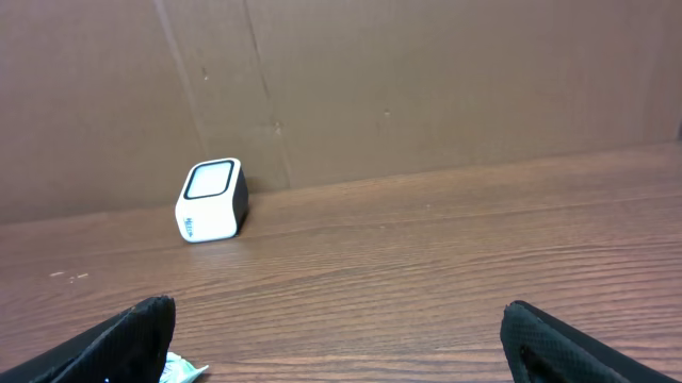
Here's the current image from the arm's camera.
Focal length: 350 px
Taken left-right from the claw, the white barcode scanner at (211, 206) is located 18.7cm left.
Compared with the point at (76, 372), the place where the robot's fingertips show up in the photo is higher.
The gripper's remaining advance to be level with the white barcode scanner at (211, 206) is 37.5cm.
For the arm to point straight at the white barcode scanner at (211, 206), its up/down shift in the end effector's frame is 16.0cm down.
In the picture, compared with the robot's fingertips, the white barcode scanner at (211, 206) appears higher.
